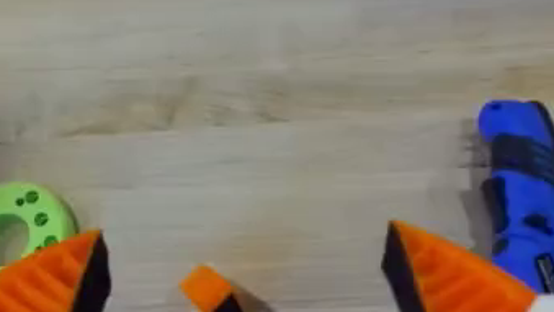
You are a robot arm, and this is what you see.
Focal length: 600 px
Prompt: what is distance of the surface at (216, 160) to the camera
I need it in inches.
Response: 17.1

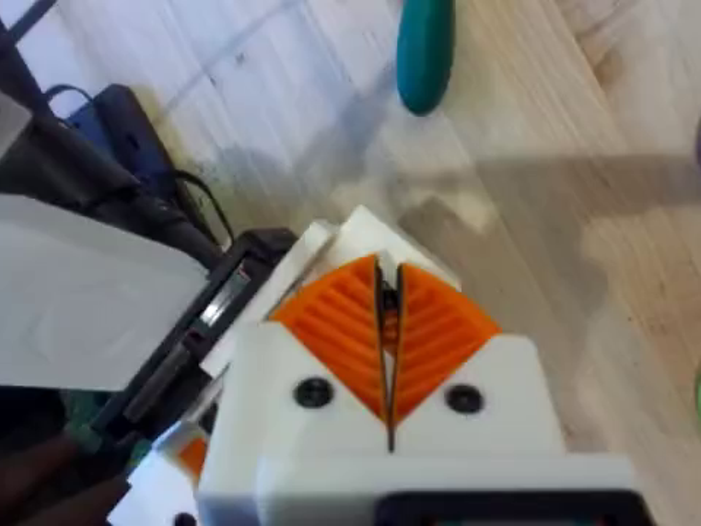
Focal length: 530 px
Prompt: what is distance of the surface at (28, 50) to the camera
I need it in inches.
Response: 17.2

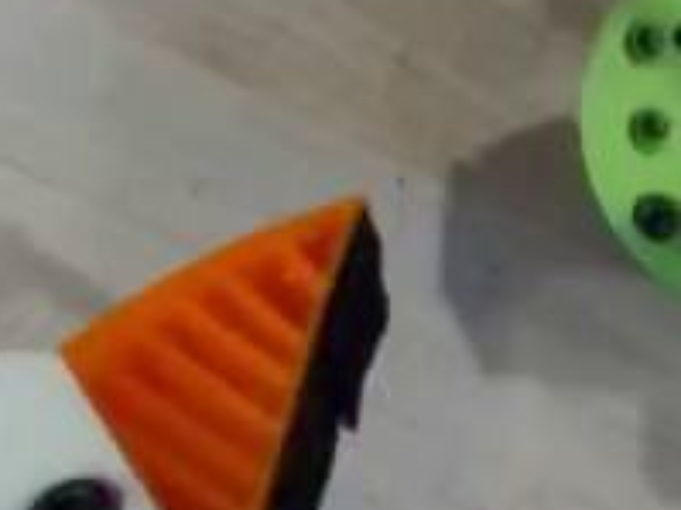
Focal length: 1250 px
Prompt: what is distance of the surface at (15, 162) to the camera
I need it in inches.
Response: 13.7

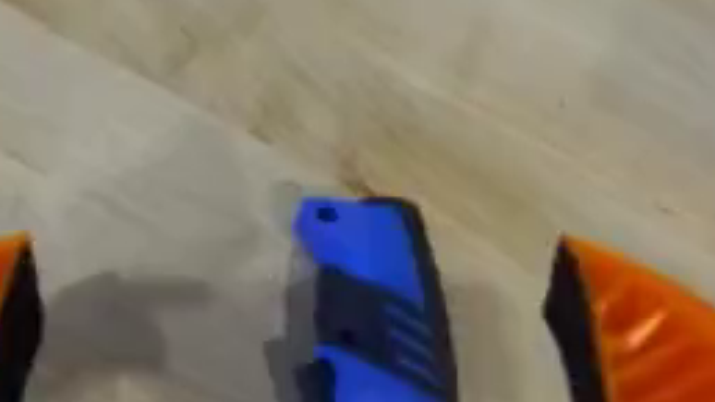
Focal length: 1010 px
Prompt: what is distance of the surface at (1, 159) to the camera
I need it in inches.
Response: 13.4

